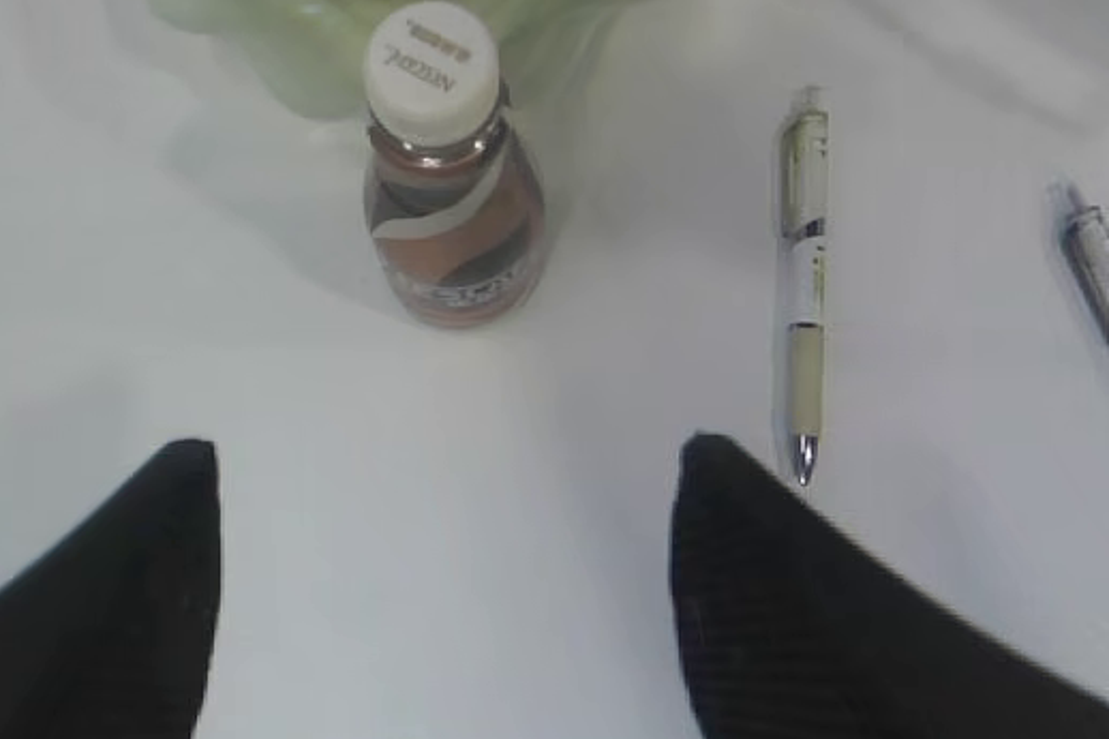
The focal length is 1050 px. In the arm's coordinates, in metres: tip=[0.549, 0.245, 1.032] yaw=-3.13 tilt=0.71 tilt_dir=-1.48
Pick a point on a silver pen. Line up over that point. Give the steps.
Silver pen: pixel (806, 131)
Where the gripper would land: (484, 580)
Offset right in the image ≈ 0.122 m
Offset up in the image ≈ 0.162 m
Image right, in the arm's axes = (cos(yaw), sin(yaw)) = (cos(-3.13), sin(-3.13)) = (-1.000, -0.012)
Image up, in the arm's axes = (-sin(yaw), cos(yaw)) = (0.012, -1.000)
Move = offset right × image right + offset up × image up = 0.122 × (-1.000, -0.012) + 0.162 × (0.012, -1.000) = (-0.120, -0.163) m
Target = tip + move = (0.549, 0.245) + (-0.120, -0.163) = (0.429, 0.082) m
Distance to move = √((-0.120)² + (-0.163)²) = 0.202 m
Already lined up (within 0.02 m)? 0.202 ≥ 0.02, so no
